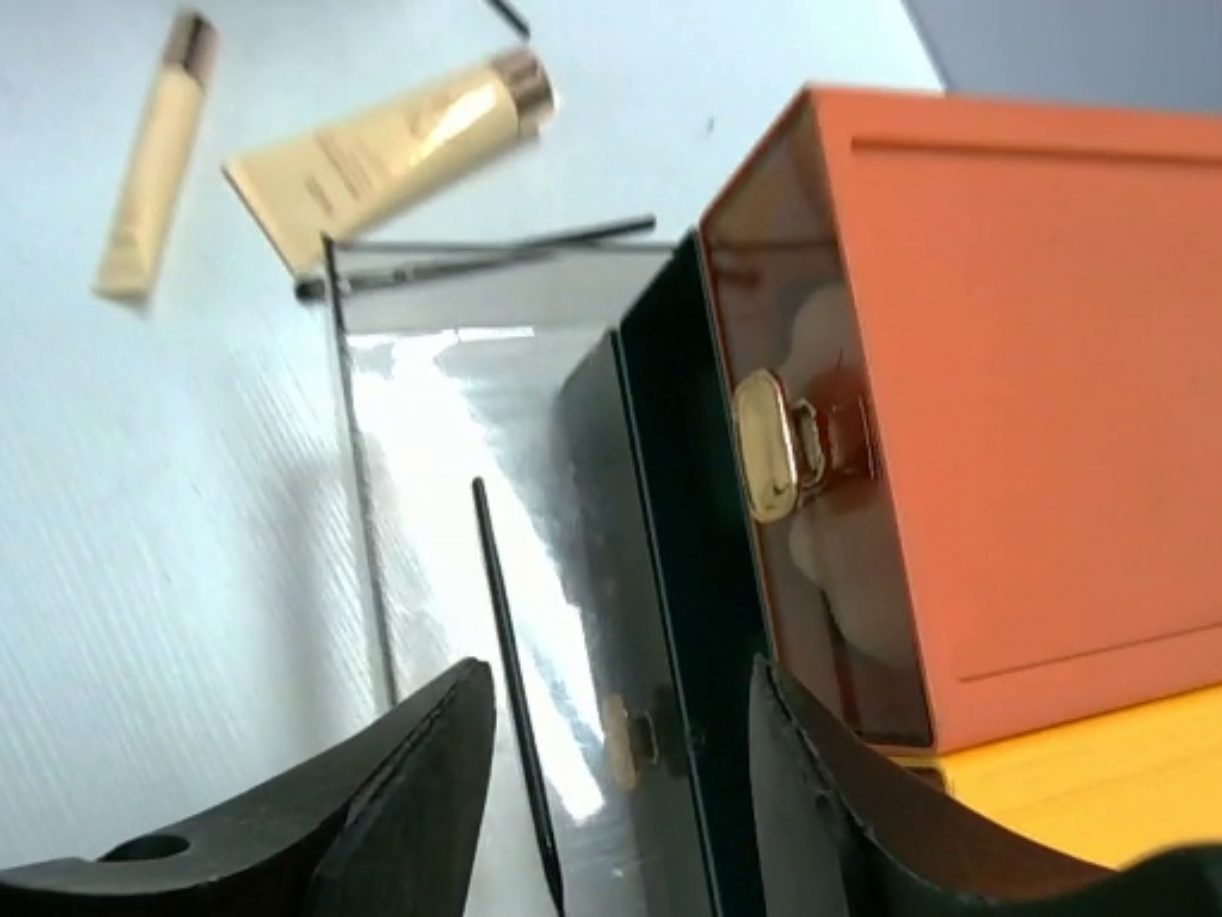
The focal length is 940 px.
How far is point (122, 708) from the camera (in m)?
0.357
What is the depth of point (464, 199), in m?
0.437
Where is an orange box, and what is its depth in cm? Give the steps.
Location: (1075, 368)
Edge pixels: (1060, 108), (1060, 722)
Apparent size = 722 − 108 = 614 px
Actual size ≈ 16.6 cm
Depth = focal length × actual size / apparent size = 940 × 16.6 / 614 = 25.4 cm
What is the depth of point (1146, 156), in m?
0.263
